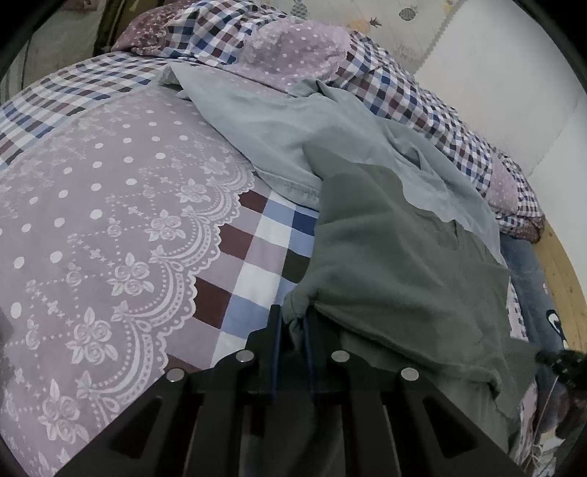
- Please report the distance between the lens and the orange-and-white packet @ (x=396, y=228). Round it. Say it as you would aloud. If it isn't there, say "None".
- None
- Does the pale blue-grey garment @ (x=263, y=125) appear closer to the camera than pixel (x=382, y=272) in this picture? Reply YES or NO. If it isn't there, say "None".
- NO
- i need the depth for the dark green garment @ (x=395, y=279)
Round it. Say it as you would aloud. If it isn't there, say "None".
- six inches
